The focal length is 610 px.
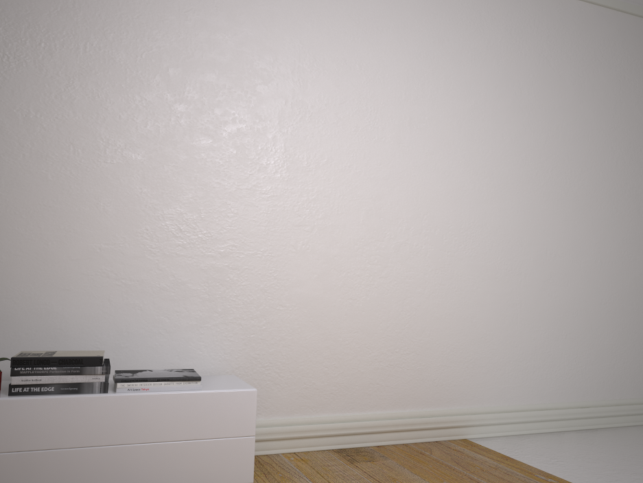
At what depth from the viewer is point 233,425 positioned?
2601mm

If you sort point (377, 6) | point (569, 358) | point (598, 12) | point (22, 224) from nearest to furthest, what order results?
point (22, 224) → point (377, 6) → point (569, 358) → point (598, 12)

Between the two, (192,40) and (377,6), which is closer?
(192,40)

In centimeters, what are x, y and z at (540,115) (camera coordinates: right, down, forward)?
(144, -83, 394)

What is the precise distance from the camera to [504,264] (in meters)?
3.77

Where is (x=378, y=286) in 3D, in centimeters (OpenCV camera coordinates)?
(33, 25, 346)

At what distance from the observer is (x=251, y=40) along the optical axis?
3.29m

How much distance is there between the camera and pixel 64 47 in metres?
2.97

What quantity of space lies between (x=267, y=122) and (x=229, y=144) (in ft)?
0.81

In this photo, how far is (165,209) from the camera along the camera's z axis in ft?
10.1

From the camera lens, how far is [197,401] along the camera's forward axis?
2558 mm

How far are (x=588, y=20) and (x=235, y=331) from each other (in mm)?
3190

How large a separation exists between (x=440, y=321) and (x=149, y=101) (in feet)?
6.61

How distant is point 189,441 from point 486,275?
2.05 meters

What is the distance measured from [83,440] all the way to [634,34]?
4.33 metres

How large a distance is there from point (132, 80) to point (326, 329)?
5.31 ft

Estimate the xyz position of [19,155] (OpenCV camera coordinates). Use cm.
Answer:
(-138, -39, 287)

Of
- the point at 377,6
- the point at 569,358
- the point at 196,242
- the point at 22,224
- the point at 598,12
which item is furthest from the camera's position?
the point at 598,12

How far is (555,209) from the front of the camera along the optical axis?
3.94 meters

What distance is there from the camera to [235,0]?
10.7ft

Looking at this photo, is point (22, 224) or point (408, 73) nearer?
point (22, 224)

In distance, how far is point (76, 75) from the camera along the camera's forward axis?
298 centimetres

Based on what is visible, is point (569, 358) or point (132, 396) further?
point (569, 358)
